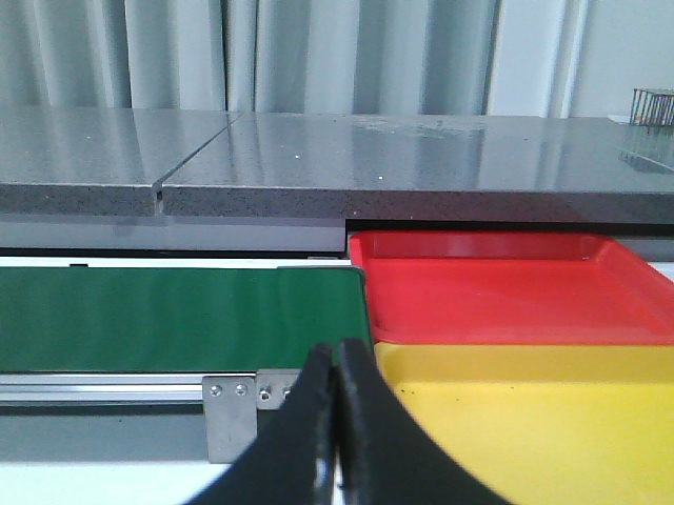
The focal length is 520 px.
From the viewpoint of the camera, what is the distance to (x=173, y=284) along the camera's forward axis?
0.43 metres

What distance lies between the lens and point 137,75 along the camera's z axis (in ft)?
3.88

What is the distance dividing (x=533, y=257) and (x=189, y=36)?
35.25 inches

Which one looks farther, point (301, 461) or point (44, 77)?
point (44, 77)

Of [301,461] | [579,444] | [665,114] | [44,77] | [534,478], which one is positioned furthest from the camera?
[44,77]

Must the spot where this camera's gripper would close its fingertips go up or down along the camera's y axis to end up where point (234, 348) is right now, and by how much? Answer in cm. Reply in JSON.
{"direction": "down", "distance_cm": 4.1}

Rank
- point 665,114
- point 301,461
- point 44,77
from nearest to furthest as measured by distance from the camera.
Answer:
point 301,461, point 665,114, point 44,77

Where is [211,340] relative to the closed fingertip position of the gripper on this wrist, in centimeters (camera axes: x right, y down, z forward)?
(-8.7, 3.7, 24.0)

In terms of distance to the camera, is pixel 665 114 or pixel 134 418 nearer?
pixel 134 418

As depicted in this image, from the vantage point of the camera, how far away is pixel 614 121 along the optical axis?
112.3 cm

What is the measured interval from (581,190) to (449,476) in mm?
618

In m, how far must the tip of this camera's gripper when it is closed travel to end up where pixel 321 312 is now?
0.28

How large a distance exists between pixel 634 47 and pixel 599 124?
0.20 metres

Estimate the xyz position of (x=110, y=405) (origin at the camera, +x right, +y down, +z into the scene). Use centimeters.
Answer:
(-14.4, 10.7, 33.7)

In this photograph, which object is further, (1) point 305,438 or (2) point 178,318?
(2) point 178,318

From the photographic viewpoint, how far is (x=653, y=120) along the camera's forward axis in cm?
108.5

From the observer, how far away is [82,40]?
1.18 metres

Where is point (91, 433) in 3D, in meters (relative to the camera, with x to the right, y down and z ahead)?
(-0.170, 0.136, 0.368)

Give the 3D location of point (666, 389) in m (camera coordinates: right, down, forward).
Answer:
(0.265, 0.119, 0.416)

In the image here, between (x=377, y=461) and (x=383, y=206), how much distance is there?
552 millimetres

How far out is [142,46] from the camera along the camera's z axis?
116.7 centimetres

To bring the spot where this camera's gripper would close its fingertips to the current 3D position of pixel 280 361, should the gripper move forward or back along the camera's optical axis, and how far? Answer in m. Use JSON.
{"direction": "forward", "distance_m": 0.220}

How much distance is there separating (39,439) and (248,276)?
0.19 m

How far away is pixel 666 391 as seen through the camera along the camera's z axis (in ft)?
1.36

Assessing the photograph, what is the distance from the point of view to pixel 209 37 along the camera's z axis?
3.745 feet

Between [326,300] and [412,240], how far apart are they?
0.26m

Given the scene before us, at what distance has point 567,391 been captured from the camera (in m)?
0.41
